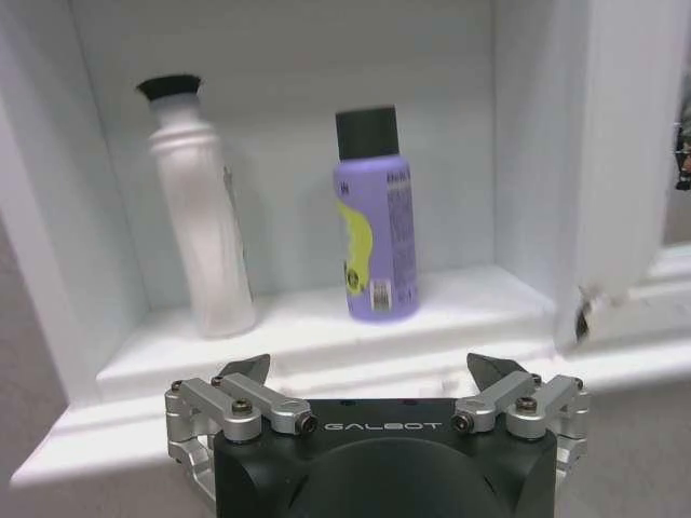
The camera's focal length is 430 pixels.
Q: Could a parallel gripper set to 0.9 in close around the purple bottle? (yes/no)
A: No.
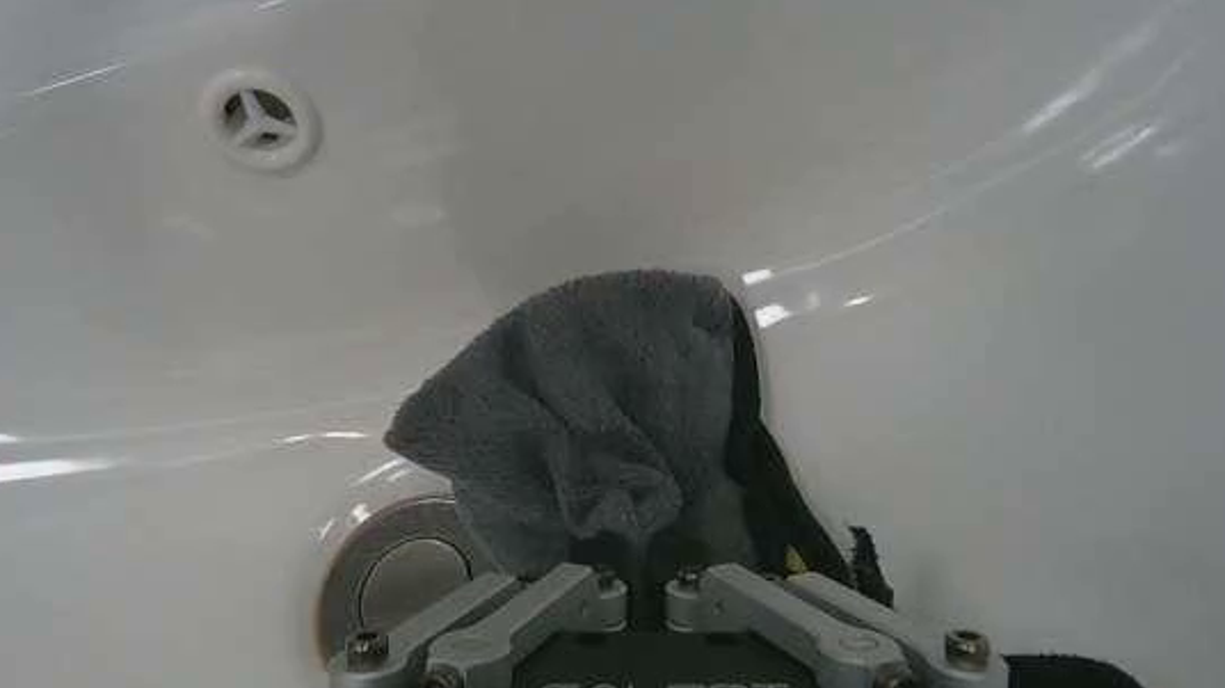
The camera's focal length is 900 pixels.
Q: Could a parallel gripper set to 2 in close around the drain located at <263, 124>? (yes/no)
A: Yes.
